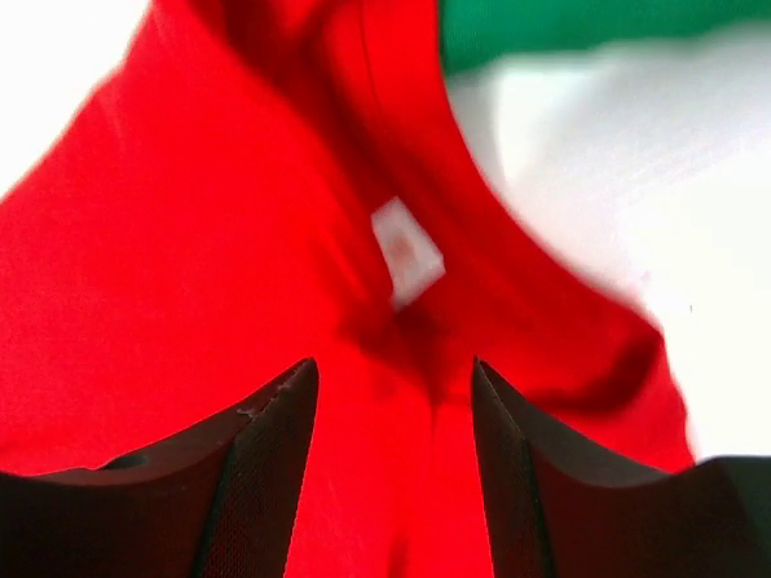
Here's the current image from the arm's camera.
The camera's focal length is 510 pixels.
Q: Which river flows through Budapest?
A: The Danube
Q: How far is the fingertip position from the white label near <408, 252>? Report lengths in centimeters. Use a full sentence.
A: The gap between the jaw tips and the white label near <408, 252> is about 3.8cm.
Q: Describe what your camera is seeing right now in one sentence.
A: Two black gripper fingers are over a crumpled red cloth with a small white patch on it, on a white surface with something green in the top right corner.
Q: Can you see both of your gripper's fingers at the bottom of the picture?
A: Yes, both fingers are visible there.
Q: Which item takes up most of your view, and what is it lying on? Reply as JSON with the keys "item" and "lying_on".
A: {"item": "red cloth", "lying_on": "white surface"}
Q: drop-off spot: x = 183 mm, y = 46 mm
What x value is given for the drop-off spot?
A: The x value for the drop-off spot is 183 mm.
